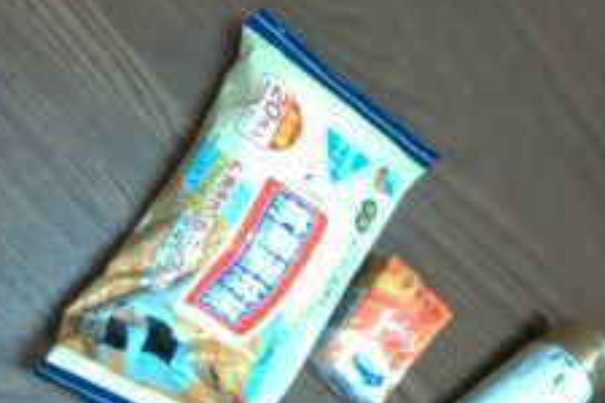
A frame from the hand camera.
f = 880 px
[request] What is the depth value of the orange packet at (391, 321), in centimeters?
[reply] roughly 49.7 cm
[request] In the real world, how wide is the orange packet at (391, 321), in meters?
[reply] roughly 0.053 m
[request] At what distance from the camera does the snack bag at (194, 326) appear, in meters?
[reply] roughly 0.463 m
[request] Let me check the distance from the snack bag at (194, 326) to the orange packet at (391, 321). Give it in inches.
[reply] roughly 4.5 in
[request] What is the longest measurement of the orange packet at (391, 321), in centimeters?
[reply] roughly 7.9 cm
